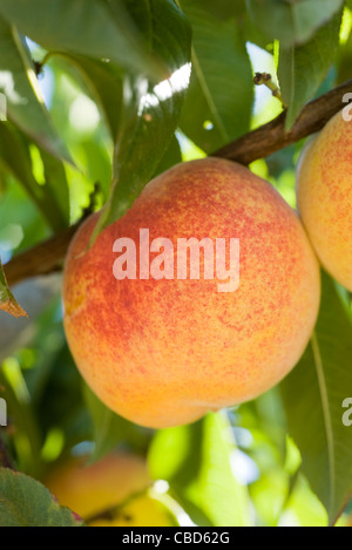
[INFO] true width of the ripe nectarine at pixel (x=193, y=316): 2.8 inches
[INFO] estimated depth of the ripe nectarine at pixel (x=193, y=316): 11.4 inches
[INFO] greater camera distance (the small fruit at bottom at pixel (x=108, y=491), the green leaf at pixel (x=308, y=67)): the small fruit at bottom
